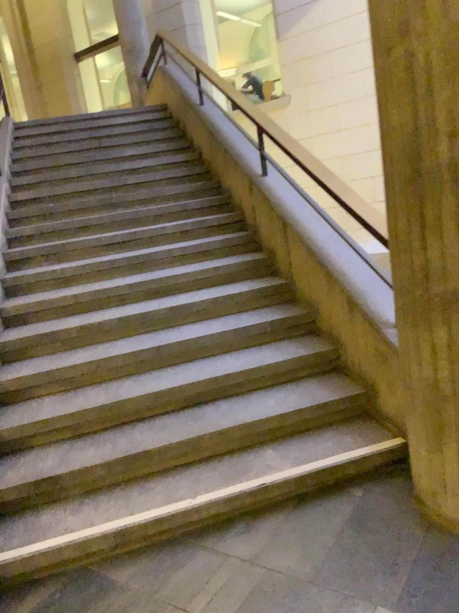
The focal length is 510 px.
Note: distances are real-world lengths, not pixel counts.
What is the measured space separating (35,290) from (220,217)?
65.8 inches

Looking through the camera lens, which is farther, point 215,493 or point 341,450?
point 341,450

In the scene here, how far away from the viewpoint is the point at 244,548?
2096 mm

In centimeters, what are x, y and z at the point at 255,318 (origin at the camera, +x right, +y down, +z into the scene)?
(18, 12, 335)

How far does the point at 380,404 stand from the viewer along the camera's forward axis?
260 centimetres

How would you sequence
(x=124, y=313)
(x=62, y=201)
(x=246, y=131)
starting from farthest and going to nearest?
(x=62, y=201) → (x=246, y=131) → (x=124, y=313)

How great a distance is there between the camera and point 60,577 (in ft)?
6.93

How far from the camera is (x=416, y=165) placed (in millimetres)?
1750

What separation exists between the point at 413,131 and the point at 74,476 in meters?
2.07

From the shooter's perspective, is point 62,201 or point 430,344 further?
point 62,201

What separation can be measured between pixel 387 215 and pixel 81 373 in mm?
2001

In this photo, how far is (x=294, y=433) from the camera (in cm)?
266

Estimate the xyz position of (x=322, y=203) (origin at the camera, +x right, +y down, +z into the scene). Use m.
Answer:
(0.55, -0.57, 2.98)

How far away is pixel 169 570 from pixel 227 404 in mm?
946

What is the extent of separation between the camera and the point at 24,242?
165 inches

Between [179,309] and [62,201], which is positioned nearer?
[179,309]

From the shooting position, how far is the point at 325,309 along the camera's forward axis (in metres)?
3.09

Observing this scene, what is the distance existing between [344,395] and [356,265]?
0.75 m

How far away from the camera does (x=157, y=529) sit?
7.26 ft

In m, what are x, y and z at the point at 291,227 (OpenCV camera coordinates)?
(0.43, -0.49, 3.44)

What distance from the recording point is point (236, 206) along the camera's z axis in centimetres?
438

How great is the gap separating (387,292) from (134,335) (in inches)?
62.7

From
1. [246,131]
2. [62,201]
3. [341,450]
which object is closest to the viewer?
[341,450]
